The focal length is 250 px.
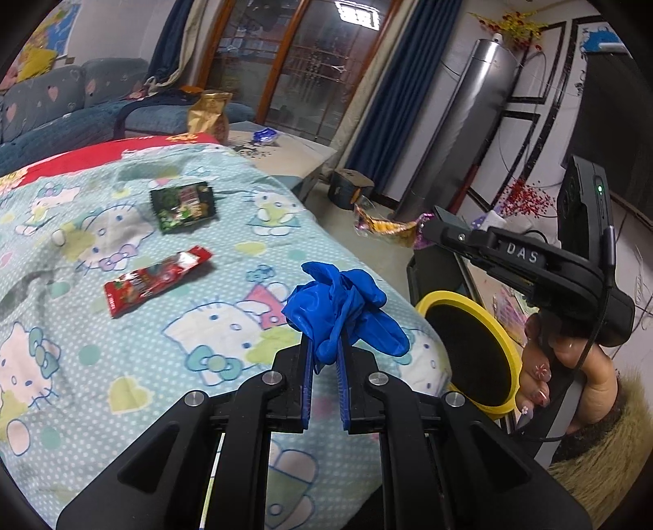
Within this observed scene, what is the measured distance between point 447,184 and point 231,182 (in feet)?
5.699

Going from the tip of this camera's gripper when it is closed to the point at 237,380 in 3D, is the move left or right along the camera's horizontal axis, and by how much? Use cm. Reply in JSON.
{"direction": "left", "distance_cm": 6.0}

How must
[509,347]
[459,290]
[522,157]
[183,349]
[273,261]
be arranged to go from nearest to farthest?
[183,349] < [273,261] < [509,347] < [459,290] < [522,157]

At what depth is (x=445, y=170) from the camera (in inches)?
60.94

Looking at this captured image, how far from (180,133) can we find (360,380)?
66.03 inches

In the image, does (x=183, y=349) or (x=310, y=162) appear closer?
(x=183, y=349)

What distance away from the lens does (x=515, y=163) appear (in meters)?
1.113

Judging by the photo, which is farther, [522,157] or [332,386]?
[522,157]

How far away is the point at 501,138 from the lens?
1.310 metres

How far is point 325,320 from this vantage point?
10.9cm

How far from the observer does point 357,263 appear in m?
0.316

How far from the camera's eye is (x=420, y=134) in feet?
5.820

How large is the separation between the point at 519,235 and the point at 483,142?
6.342 ft

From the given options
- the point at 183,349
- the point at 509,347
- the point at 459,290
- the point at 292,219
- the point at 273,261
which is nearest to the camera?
the point at 183,349

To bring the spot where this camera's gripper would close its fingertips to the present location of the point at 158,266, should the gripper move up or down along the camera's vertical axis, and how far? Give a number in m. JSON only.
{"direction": "up", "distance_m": 0.036}

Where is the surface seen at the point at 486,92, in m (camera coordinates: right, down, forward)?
(1.131, -1.223, 1.144)

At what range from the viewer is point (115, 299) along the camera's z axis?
14.8cm

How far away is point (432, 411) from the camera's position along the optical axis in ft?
0.205

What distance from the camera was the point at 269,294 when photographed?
8.78 inches

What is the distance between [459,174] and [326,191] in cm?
106.8

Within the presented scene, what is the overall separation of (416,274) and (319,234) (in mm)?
1085

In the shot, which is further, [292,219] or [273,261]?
[292,219]

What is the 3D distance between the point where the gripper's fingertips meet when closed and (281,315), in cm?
8.8

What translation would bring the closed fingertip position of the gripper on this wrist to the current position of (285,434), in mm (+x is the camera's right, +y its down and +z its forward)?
(-25, 73, 4)

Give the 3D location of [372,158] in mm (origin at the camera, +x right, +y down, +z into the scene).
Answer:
(380, -878, 1853)

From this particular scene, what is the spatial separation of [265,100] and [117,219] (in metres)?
2.345

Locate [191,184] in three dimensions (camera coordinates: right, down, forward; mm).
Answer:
(-155, -98, 251)
